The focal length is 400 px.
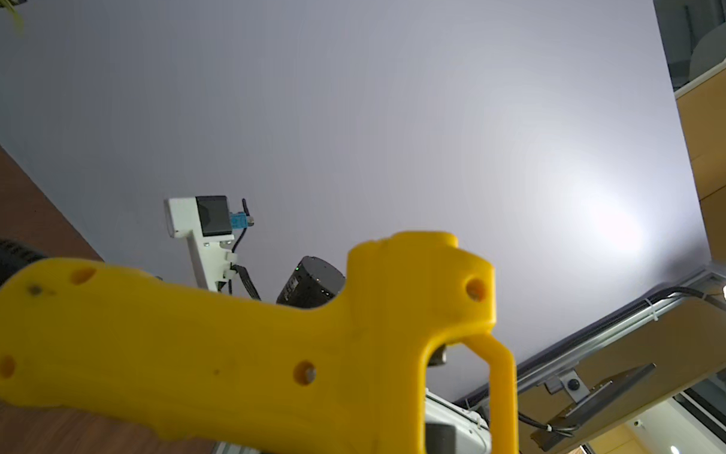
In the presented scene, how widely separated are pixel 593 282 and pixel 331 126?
55.4 centimetres

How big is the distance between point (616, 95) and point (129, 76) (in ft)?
2.440

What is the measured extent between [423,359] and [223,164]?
664mm

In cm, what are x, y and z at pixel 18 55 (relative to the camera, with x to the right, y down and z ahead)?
(-46.6, -21.1, 65.4)

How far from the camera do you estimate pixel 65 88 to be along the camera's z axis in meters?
0.667

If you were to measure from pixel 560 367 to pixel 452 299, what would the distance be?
2.768 feet

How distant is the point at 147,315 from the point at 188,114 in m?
0.647

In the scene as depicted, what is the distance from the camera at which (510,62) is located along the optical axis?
2.113 ft

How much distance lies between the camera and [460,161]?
677mm

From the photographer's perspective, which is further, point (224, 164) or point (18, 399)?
point (224, 164)

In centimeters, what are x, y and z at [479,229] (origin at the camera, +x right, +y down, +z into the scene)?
(20.9, 0.8, 70.2)

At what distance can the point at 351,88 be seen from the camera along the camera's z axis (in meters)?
0.659

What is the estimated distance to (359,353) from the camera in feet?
0.244

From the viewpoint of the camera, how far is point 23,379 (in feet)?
0.278

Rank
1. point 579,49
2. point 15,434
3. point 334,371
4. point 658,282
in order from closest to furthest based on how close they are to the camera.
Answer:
point 334,371
point 15,434
point 579,49
point 658,282

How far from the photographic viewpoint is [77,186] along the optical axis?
0.697 m

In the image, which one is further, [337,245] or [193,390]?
[337,245]

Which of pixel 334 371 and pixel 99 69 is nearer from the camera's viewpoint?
pixel 334 371

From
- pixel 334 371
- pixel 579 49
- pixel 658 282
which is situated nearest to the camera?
pixel 334 371

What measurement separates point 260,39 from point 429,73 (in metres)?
0.251

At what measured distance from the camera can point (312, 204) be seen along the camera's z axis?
69.7 cm

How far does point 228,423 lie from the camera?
0.077 m

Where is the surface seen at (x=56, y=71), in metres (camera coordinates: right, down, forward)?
(-0.424, -0.196, 0.661)
